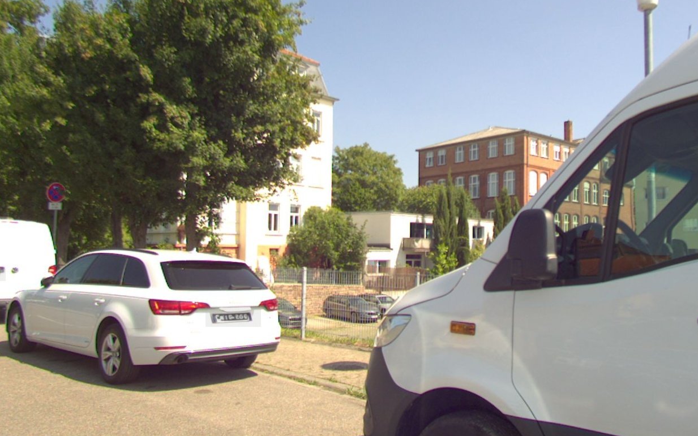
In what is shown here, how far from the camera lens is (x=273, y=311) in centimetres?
673

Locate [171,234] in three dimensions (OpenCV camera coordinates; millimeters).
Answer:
(-4648, 426, 15264)

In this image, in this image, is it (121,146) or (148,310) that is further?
(121,146)

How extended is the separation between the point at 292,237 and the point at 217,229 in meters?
28.2

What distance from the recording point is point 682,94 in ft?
6.99

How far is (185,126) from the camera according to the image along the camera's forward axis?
12.9 meters

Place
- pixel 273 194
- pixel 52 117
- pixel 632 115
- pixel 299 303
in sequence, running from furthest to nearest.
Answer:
pixel 273 194 → pixel 52 117 → pixel 299 303 → pixel 632 115

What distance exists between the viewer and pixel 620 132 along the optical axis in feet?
7.44

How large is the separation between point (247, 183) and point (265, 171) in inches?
22.1

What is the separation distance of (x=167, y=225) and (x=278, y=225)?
26694 millimetres

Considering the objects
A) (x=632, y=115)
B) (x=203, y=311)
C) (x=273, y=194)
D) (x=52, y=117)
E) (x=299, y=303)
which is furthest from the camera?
(x=273, y=194)

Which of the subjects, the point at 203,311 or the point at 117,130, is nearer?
the point at 203,311

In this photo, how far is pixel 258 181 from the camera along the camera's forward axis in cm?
1404

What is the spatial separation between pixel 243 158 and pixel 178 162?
1.45 m

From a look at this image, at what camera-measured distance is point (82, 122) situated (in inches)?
531

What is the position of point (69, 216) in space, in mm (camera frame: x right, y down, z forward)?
(-9440, -38, 19923)

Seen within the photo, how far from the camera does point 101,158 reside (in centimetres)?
1400

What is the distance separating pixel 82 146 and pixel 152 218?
2218 millimetres

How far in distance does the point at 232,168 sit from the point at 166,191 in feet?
5.32

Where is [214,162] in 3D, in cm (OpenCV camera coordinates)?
(-299, -120, 1283)

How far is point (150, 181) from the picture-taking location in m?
14.3

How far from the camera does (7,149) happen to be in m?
19.7

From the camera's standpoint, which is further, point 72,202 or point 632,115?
point 72,202
